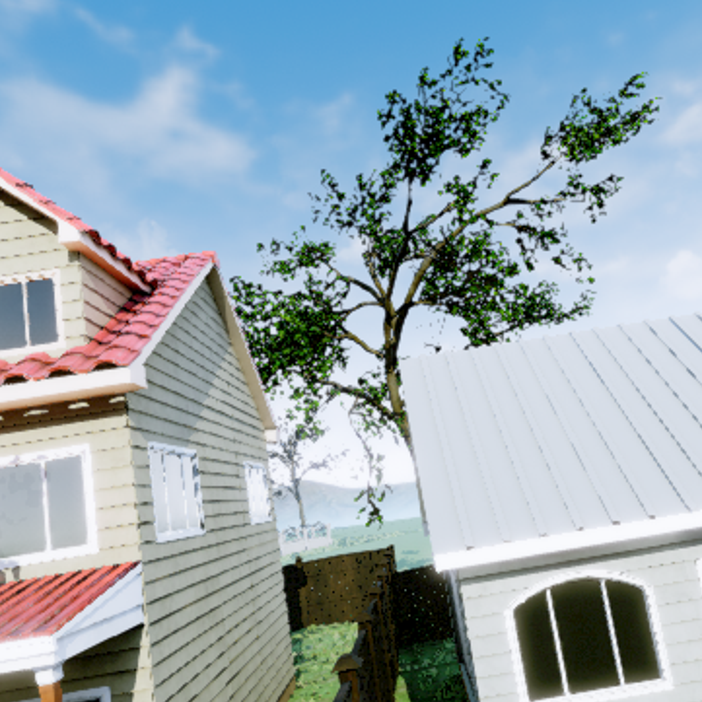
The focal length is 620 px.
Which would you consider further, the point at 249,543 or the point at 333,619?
the point at 333,619

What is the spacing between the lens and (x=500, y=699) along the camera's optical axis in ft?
24.7

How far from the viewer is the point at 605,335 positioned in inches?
443

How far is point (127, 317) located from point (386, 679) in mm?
7875

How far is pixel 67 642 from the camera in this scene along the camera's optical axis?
6.18 m

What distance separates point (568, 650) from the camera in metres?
7.61

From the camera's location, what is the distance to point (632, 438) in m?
8.72

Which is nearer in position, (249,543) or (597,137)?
(249,543)

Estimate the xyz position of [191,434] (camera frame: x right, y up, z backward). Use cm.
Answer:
(-262, -146, -1075)

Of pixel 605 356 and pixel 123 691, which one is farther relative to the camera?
pixel 605 356

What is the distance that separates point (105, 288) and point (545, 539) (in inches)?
282

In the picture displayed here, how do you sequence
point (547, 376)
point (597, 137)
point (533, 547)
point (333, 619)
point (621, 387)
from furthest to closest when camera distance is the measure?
point (333, 619)
point (597, 137)
point (547, 376)
point (621, 387)
point (533, 547)

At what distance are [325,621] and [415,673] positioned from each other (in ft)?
29.0

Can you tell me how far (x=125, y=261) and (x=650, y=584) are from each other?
8.97m

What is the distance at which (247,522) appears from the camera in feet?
43.2

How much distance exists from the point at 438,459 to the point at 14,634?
217 inches

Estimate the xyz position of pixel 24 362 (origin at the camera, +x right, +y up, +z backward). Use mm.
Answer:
(-4118, -198, -8492)

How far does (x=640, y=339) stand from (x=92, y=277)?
909 cm

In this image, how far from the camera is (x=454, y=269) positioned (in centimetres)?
2109

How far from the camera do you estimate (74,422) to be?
8500 mm

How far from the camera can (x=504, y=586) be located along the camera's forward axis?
7823 mm

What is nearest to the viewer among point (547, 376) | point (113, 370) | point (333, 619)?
point (113, 370)

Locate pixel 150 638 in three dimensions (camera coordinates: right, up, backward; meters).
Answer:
(-2.46, -3.62, -7.82)
